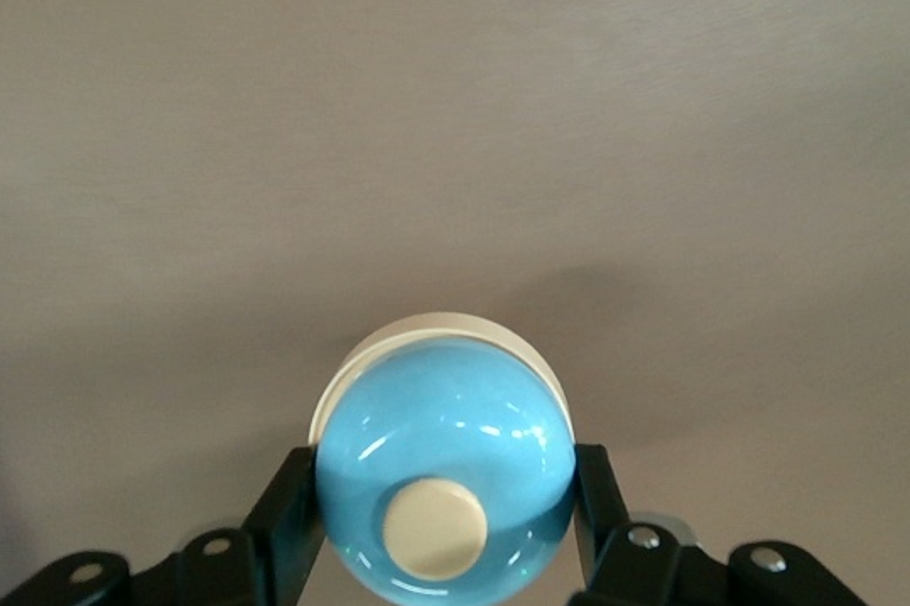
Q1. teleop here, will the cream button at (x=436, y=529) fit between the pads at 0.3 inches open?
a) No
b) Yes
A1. a

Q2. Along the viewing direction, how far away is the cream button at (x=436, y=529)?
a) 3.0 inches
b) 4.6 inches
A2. b

